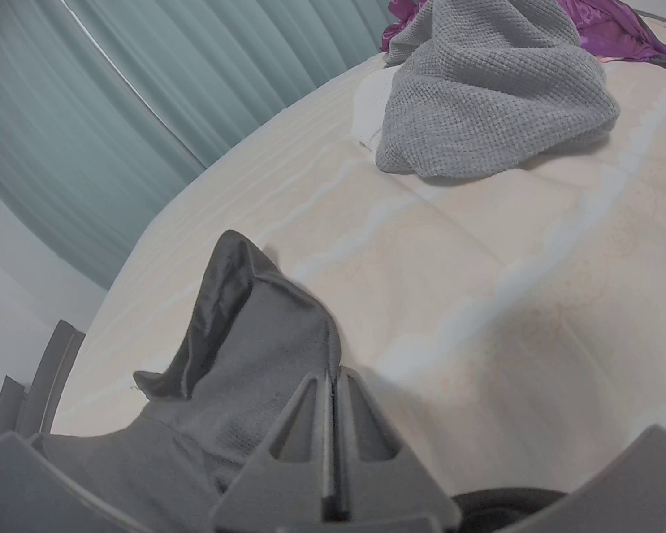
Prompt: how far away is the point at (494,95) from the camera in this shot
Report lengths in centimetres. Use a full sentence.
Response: Along the camera's viewing axis, the point at (494,95) is 9 cm out.

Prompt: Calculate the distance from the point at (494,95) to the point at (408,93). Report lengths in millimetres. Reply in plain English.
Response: Straight-line distance, the point at (494,95) to the point at (408,93): 56 mm.

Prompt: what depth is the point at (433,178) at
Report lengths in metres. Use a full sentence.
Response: The range from the camera to the point at (433,178) is 0.13 m.

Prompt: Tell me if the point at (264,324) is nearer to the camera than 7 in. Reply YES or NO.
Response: YES

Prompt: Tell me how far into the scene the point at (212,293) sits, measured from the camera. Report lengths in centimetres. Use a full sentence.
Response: The range from the camera to the point at (212,293) is 13 cm.

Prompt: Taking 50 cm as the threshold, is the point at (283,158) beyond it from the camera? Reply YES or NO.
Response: NO

